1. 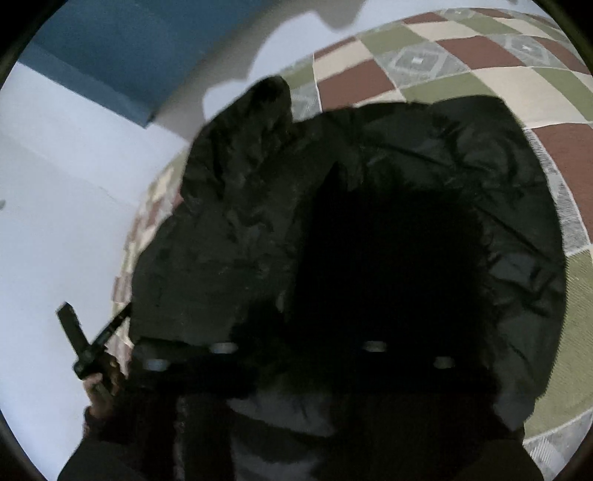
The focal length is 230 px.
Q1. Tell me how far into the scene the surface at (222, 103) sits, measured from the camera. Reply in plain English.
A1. It's 53.4 cm away.

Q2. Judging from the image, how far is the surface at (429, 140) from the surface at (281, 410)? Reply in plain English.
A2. I get 22.1 cm.

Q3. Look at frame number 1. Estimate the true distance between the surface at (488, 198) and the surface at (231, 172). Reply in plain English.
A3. Around 29.1 cm, point to point.

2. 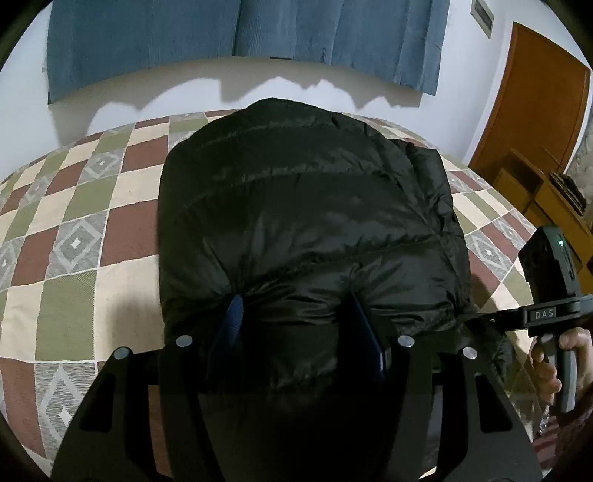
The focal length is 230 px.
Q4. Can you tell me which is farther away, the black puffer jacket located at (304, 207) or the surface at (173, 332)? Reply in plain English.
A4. The more distant is the black puffer jacket located at (304, 207).

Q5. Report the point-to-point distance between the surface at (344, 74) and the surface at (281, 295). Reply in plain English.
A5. Estimated: 93.1 cm.

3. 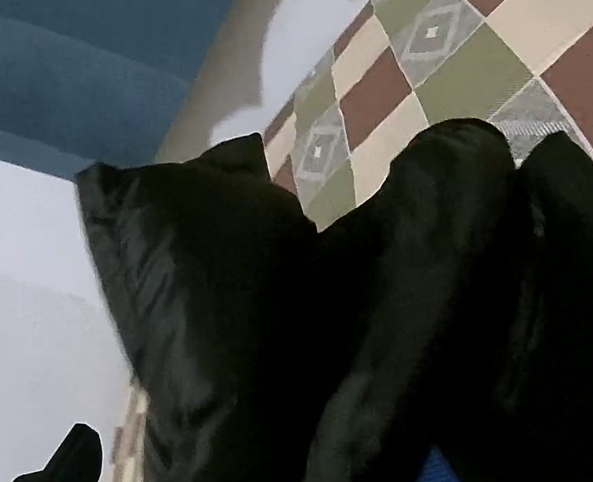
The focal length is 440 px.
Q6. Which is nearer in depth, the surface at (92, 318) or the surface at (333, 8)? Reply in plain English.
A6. The surface at (333, 8) is the nearer one.

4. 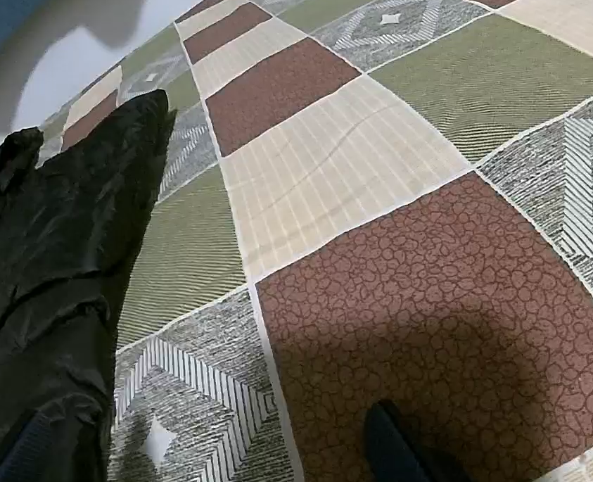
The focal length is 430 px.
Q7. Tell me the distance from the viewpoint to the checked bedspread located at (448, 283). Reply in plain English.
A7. It's 13.5 cm away.

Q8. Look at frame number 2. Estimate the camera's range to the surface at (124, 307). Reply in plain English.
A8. The surface at (124, 307) sits about 15.5 cm away.

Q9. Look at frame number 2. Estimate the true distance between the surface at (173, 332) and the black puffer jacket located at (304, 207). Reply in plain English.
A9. 10.1 cm

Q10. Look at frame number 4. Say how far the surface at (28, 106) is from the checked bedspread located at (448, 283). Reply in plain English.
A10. The distance is about 82.9 cm.

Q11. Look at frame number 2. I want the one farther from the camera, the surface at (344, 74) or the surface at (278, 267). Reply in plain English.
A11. The surface at (344, 74) is the farther one.

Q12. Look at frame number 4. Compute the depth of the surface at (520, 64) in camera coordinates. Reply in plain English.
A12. Around 18.6 cm.

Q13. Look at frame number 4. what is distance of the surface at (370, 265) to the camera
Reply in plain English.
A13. 15.5 cm, roughly.

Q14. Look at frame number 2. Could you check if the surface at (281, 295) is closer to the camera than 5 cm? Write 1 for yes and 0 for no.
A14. 0

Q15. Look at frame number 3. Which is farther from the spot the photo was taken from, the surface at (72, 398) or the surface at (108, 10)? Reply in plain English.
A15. My answer is the surface at (72, 398).

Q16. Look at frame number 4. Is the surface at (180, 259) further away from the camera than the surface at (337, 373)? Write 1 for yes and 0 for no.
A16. 1

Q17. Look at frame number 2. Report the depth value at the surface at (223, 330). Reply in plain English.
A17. Around 8.1 cm.

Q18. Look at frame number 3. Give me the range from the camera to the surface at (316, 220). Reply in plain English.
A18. Depth: 43.9 cm.

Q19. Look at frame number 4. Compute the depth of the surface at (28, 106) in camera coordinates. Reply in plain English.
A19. About 69.2 cm from the camera.

